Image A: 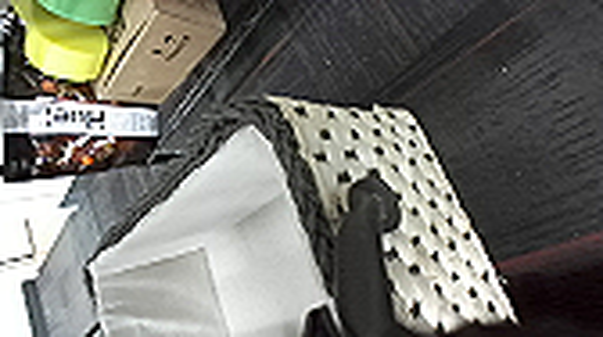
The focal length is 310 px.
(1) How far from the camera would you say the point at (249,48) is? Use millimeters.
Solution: around 846 millimetres
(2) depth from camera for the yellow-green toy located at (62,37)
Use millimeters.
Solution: around 516 millimetres
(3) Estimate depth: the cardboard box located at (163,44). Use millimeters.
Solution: around 552 millimetres
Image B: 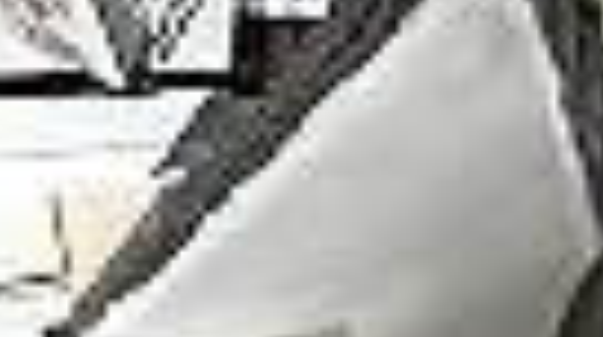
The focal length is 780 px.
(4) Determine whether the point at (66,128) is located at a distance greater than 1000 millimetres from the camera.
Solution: yes
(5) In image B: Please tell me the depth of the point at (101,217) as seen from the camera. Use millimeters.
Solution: around 3346 millimetres
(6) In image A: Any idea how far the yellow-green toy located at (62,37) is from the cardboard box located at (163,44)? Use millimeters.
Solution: around 157 millimetres
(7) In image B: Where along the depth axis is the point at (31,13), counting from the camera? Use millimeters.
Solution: around 811 millimetres
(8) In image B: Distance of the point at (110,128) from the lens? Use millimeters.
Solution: around 1971 millimetres
